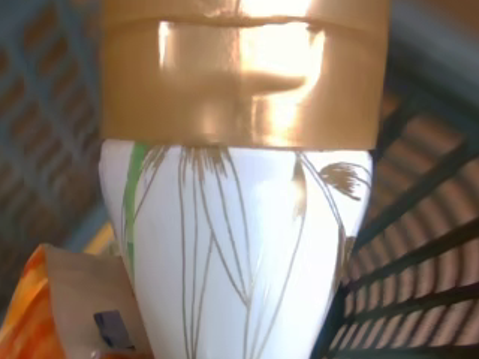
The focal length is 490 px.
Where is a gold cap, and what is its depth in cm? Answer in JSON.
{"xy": [247, 23], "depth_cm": 6.4}
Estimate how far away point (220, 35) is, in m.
0.064
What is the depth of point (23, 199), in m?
0.316
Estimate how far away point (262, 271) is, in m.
0.066
